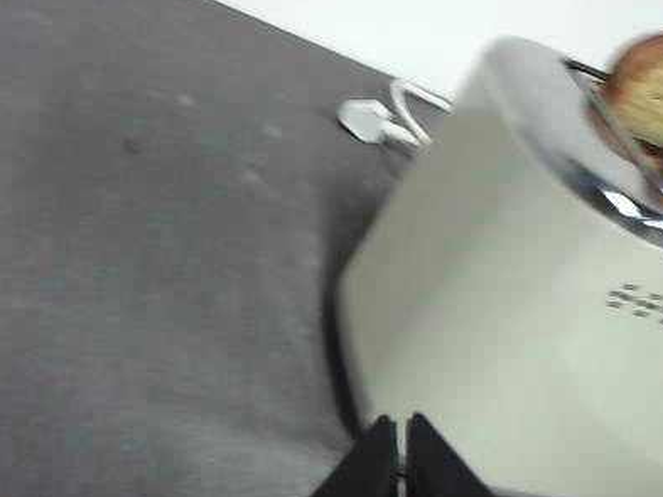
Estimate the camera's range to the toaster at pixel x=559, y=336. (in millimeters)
about 298 millimeters
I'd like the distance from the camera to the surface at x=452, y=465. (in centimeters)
about 10 centimeters
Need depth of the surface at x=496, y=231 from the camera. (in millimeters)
about 298 millimeters
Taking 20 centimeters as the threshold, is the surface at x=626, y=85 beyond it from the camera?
yes
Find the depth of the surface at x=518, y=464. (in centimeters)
about 35 centimeters
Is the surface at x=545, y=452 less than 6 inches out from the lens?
no
